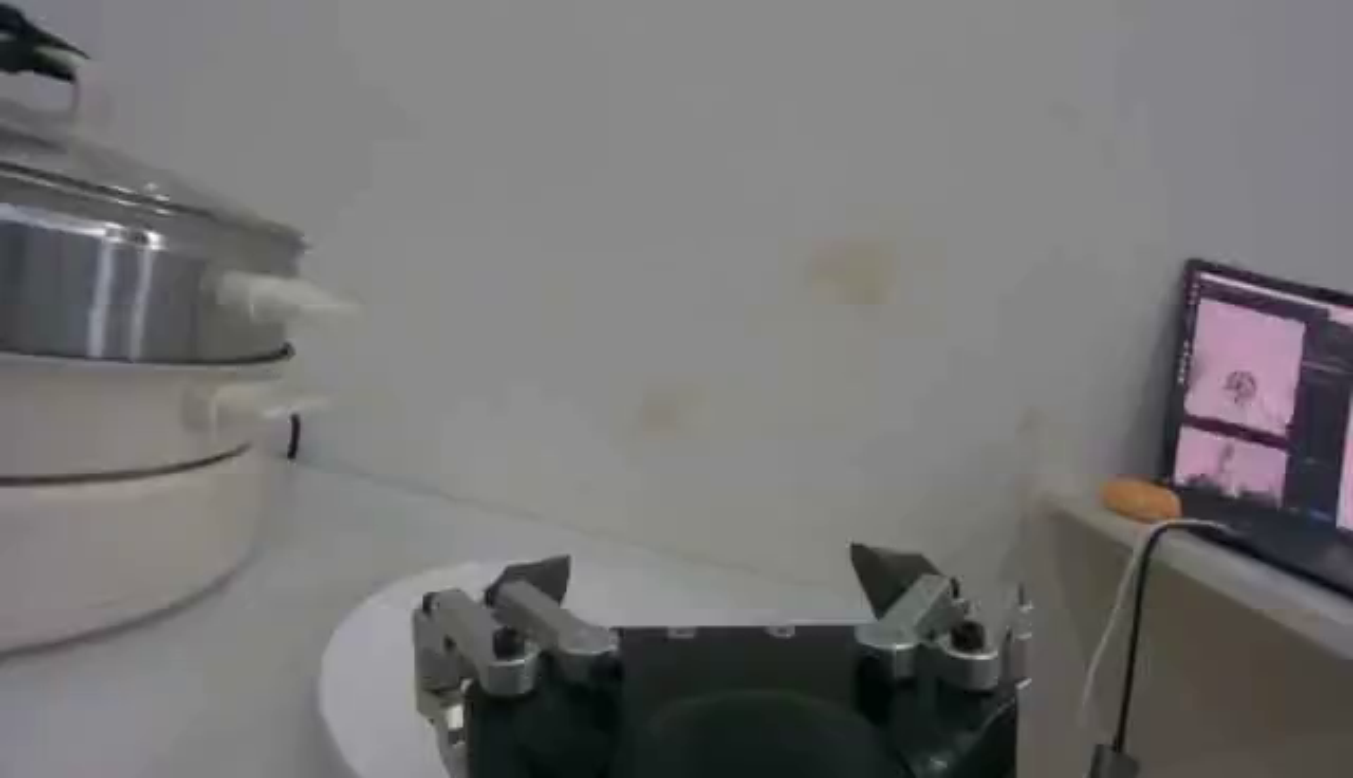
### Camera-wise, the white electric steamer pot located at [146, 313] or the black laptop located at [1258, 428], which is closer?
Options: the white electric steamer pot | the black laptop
the white electric steamer pot

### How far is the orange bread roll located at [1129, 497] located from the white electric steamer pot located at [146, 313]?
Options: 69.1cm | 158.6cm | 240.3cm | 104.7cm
69.1cm

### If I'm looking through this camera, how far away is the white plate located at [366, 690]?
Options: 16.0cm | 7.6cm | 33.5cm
33.5cm

